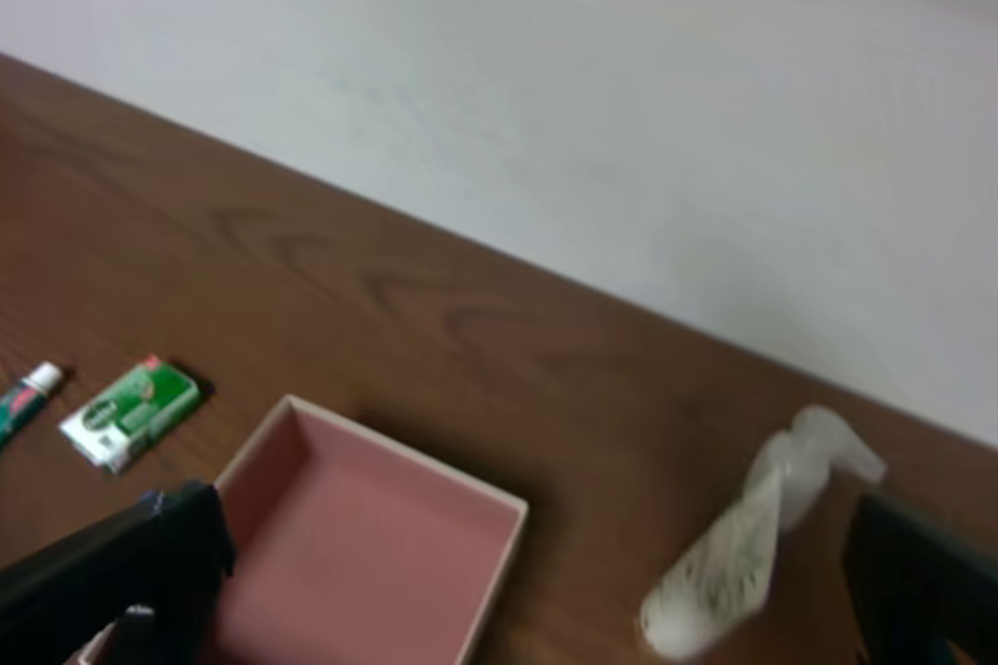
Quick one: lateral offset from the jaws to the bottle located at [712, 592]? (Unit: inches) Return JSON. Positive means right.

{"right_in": 3.8}

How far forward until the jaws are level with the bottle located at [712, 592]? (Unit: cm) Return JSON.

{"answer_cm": 17.5}

